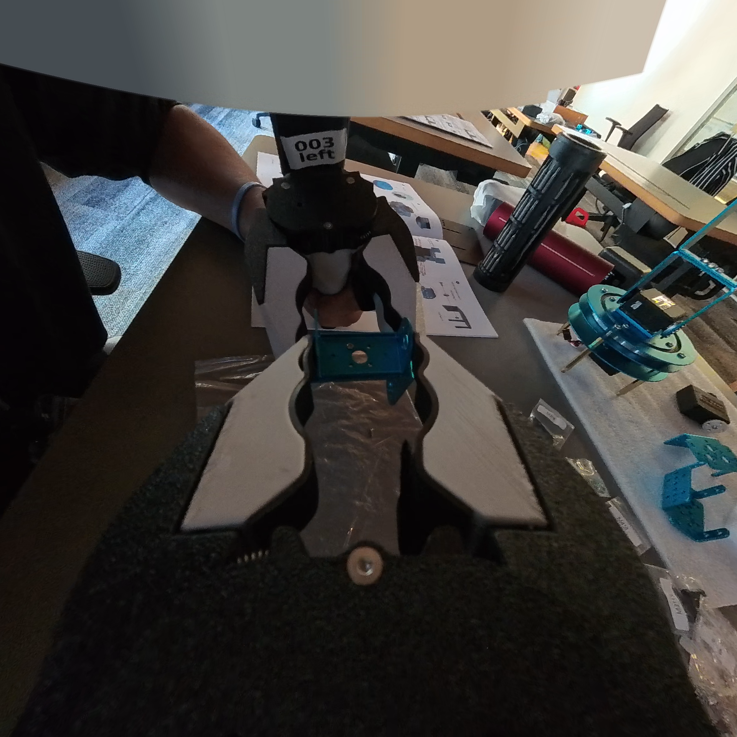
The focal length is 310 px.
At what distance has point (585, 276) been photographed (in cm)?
47.6

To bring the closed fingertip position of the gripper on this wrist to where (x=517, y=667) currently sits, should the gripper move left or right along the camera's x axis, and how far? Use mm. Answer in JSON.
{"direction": "right", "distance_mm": 21}

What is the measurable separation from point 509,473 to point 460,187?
10.549 feet

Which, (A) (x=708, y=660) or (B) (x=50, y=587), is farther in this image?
(A) (x=708, y=660)

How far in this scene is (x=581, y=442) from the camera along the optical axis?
12.19 inches

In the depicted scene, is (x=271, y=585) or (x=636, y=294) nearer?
(x=271, y=585)

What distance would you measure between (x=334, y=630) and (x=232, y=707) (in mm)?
14

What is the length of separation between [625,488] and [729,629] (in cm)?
10.3

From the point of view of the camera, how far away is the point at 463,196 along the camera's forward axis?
65.7cm

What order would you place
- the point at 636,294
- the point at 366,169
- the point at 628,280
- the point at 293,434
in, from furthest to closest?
the point at 366,169
the point at 628,280
the point at 636,294
the point at 293,434

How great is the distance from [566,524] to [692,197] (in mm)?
2235

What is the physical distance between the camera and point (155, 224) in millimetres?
1515

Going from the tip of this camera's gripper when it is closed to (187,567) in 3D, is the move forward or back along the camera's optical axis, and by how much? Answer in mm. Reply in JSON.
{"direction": "back", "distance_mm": 97}

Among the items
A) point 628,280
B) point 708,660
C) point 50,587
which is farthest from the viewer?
point 628,280

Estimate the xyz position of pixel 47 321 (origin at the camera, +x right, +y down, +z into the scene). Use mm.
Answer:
(-252, -37, 243)

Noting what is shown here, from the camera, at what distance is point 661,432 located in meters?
0.34

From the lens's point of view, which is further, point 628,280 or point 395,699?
point 628,280

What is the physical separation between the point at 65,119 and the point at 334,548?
0.40 m

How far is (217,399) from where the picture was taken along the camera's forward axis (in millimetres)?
238

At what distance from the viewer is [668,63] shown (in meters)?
3.95

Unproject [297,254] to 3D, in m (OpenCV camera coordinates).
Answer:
(-0.044, -0.070, 0.190)

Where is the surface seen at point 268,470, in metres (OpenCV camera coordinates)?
(-0.023, 0.024, 0.072)

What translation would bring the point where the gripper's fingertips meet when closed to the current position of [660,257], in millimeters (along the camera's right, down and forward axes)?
(1346, -497, 1273)

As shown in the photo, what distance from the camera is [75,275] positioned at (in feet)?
0.88

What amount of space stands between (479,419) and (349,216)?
0.540 ft

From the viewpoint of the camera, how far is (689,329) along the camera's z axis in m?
2.39

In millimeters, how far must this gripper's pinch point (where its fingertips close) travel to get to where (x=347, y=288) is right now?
95
